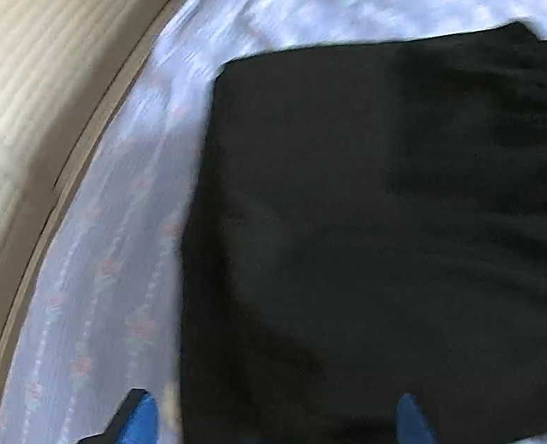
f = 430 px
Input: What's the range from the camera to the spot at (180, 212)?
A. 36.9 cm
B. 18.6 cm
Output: A
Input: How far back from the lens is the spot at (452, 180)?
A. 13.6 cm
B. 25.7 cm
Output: B
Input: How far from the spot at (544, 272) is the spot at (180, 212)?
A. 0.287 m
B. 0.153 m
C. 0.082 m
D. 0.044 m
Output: A
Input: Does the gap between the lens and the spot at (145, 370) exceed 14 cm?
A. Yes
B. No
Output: A
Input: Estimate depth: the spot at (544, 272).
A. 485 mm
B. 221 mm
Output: B
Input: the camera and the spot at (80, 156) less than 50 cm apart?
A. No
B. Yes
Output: A
